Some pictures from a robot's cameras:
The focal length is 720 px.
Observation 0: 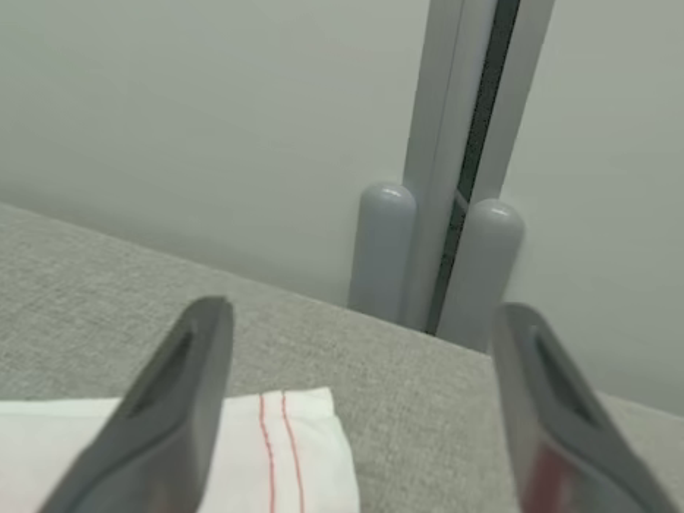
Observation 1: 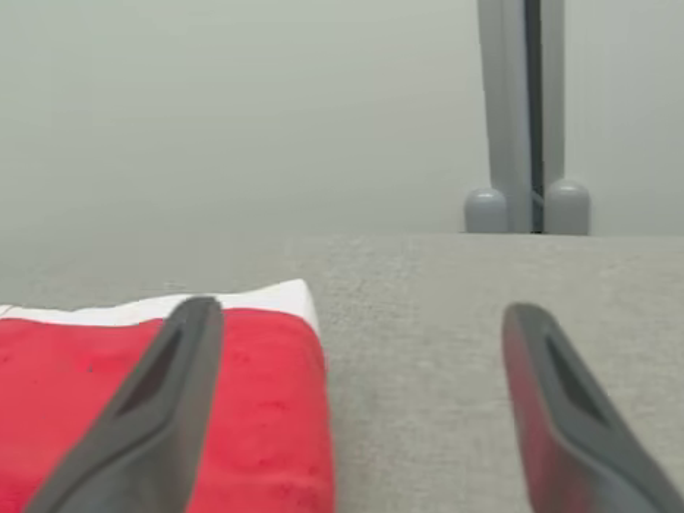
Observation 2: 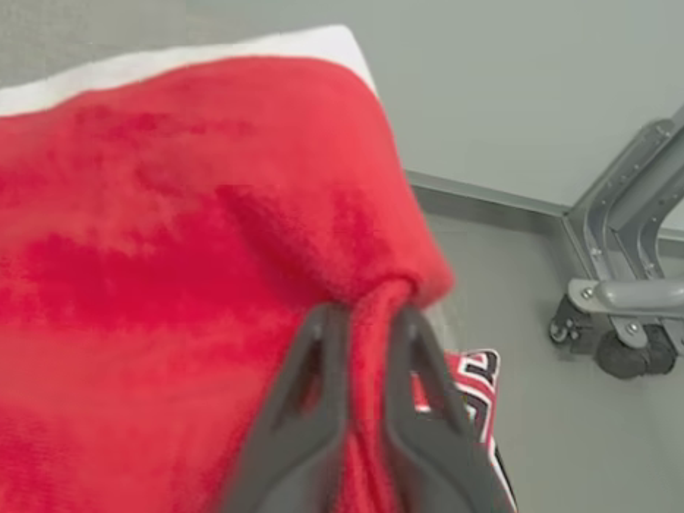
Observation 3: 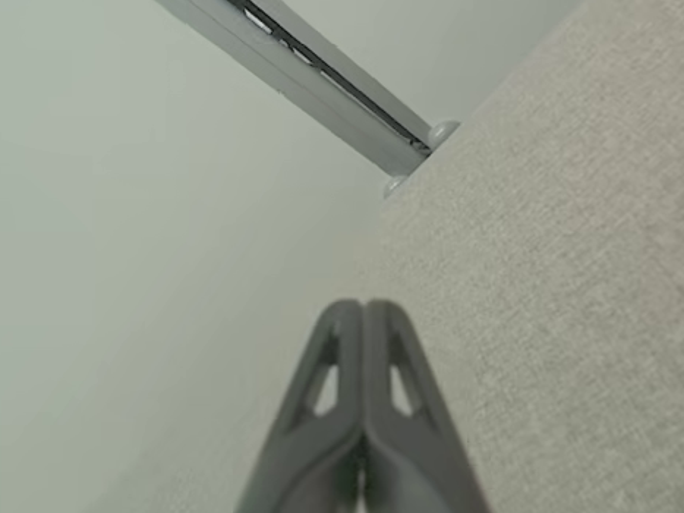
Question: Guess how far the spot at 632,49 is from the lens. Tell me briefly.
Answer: 295mm from the camera.

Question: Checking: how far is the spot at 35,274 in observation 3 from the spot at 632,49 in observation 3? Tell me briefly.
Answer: About 672mm.

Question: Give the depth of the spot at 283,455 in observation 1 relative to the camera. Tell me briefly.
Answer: The depth is 193mm.

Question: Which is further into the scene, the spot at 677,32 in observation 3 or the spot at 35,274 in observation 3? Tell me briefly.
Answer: The spot at 35,274 in observation 3 is the farther one.

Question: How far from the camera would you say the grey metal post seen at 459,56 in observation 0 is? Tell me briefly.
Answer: The camera is 415mm from the grey metal post seen at 459,56 in observation 0.

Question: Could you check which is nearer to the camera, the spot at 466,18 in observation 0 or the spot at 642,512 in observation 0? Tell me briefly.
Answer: Looks like the spot at 642,512 in observation 0.

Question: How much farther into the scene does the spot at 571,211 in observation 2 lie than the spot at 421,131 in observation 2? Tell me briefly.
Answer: The spot at 571,211 in observation 2 is farther by 134mm.

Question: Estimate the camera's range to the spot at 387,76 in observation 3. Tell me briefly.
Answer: Its depth is about 689mm.

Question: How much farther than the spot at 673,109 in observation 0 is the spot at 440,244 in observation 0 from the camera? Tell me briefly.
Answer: Around 96mm deeper.

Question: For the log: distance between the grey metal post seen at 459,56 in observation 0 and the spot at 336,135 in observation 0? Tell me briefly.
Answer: I get 93mm.

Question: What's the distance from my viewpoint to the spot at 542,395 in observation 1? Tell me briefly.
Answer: Approximately 89mm.

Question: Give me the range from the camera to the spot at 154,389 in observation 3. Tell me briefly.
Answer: It's about 881mm away.

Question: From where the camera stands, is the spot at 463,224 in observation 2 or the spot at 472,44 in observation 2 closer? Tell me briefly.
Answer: Pretty sure it's the spot at 472,44 in observation 2.

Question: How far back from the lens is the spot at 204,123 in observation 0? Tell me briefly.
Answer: The camera is 489mm from the spot at 204,123 in observation 0.

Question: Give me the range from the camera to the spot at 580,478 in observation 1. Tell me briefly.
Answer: The spot at 580,478 in observation 1 sits about 77mm away.

